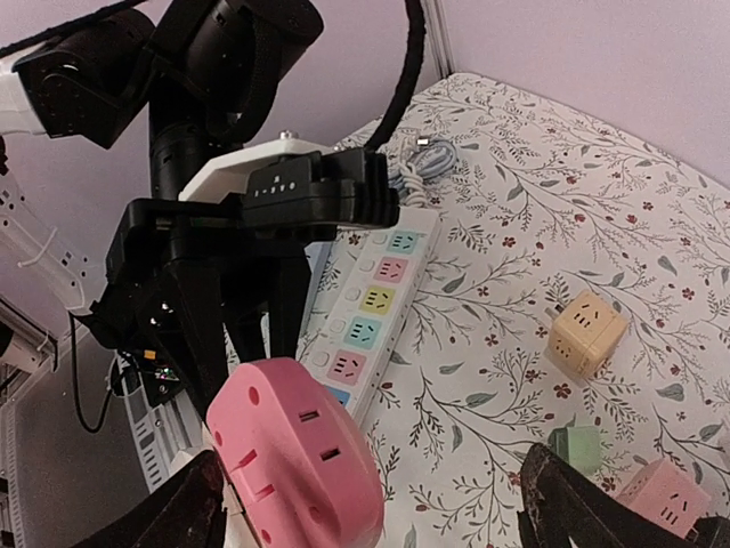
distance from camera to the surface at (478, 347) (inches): 15.4
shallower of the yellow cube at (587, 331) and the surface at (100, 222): yellow cube at (587, 331)
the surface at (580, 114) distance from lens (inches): 22.5
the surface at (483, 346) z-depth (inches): 15.4
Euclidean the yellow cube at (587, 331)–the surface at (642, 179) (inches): 12.2
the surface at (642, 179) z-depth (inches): 17.8
